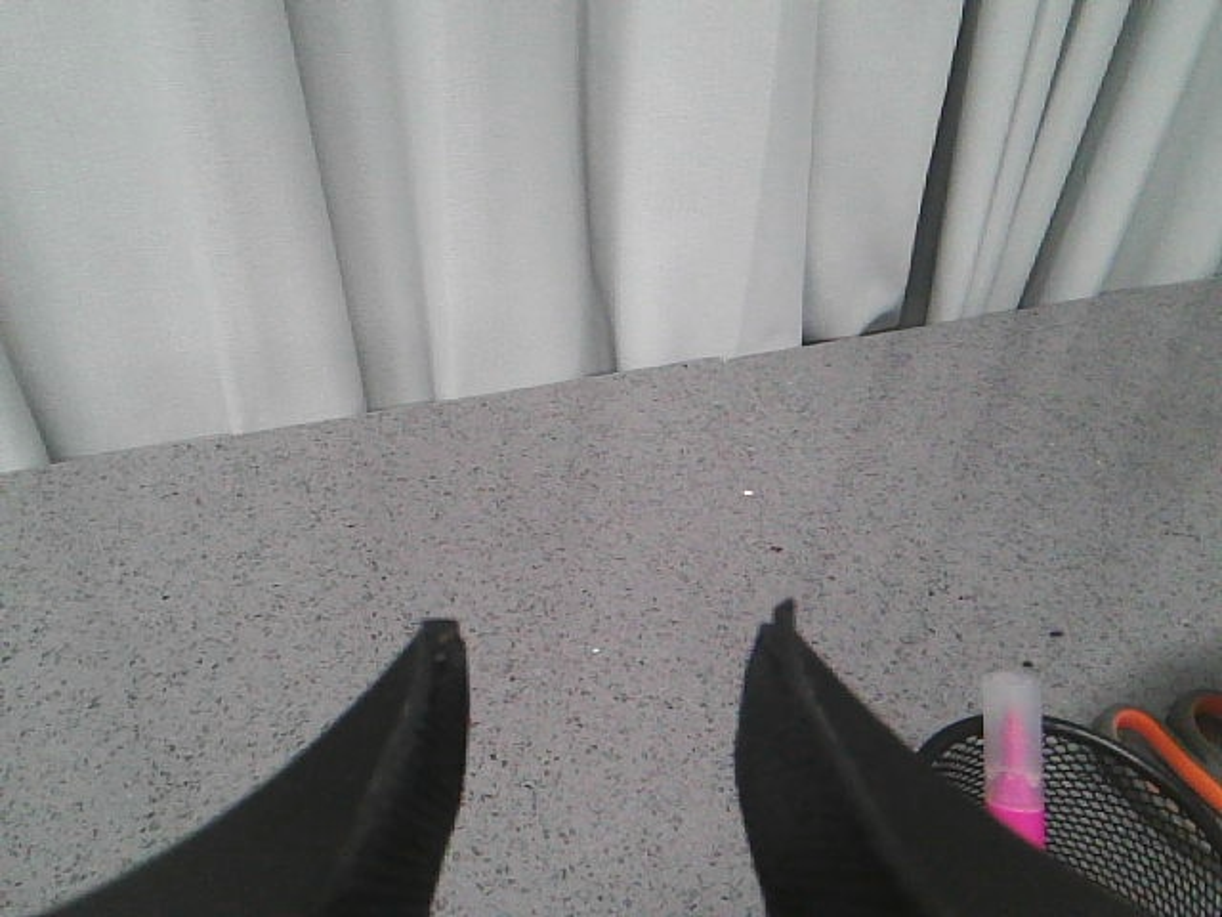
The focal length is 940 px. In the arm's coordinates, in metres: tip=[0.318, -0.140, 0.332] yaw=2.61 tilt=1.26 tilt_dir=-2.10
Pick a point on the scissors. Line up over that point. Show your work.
Scissors: pixel (1186, 744)
Spot straight below the gripper: below the image
Offset right in the image ~ 0.236 m
Offset up in the image ~ 0.145 m
Image right, in the arm's axes = (cos(yaw), sin(yaw)) = (cos(2.61), sin(2.61)) = (-0.862, 0.507)
Image up, in the arm's axes = (-sin(yaw), cos(yaw)) = (-0.507, -0.862)
Move = offset right * image right + offset up * image up = 0.236 * (-0.862, 0.507) + 0.145 * (-0.507, -0.862) = (-0.277, -0.005) m
New position = tip + move = (0.318, -0.140) + (-0.277, -0.005) = (0.041, -0.145) m
Distance to move = sqrt((-0.277)**2 + (-0.005)**2) = 0.277 m
Lined up to begin with (within 0.02 m)? 0.277 >= 0.02, so no
